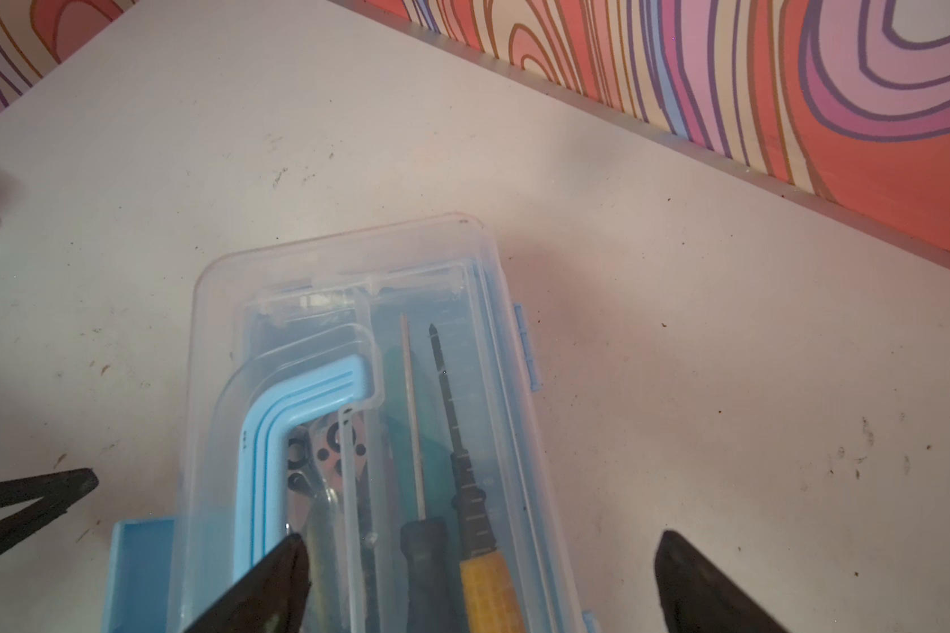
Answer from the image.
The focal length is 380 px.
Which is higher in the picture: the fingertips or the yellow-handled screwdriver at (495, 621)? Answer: the fingertips
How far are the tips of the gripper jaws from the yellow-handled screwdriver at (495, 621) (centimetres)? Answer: 7.8 cm
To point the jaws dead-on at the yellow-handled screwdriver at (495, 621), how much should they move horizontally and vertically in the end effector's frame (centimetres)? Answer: 0.9 cm right, then 7.4 cm down
